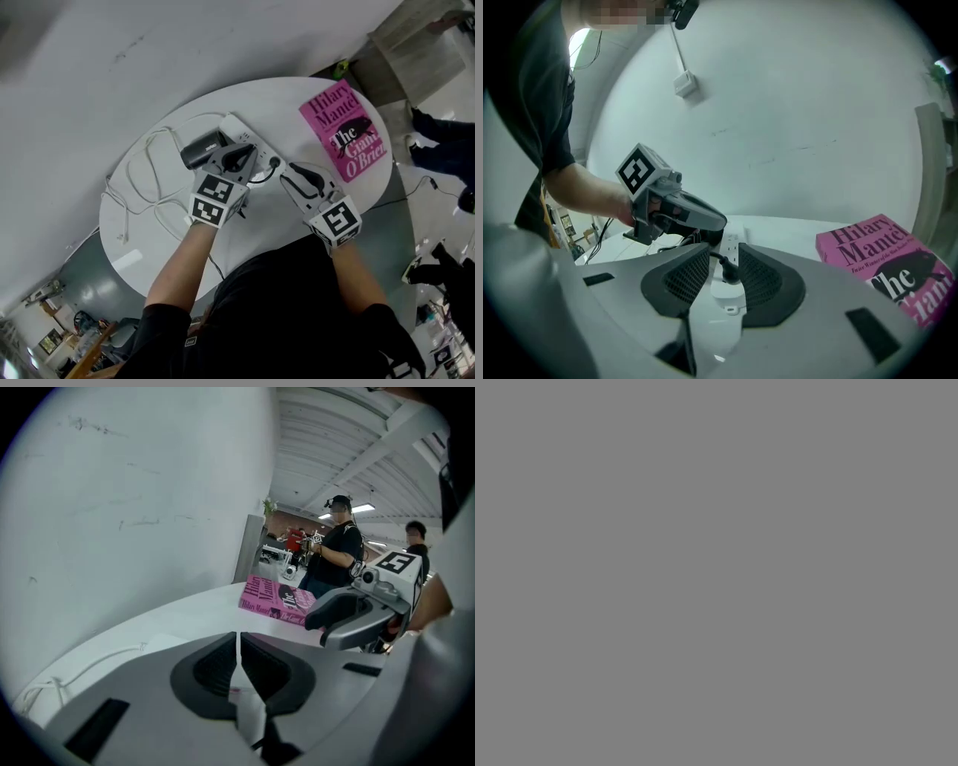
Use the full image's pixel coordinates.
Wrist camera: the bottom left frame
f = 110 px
- Need depth of the spot at pixel 310,491 from the camera. (in centimetres) No need to be exact.
- 280 cm
- Need depth of the spot at pixel 158,504 from the camera. (in centimetres) No need to be exact.
- 19 cm
- Need depth of the spot at pixel 252,586 from the camera. (in centimetres) No need to be exact.
- 33 cm
- Need depth of the spot at pixel 277,622 from the camera. (in centimetres) No need to be exact.
- 26 cm
- Need depth of the spot at pixel 252,481 from the camera. (in centimetres) No need to be exact.
- 68 cm
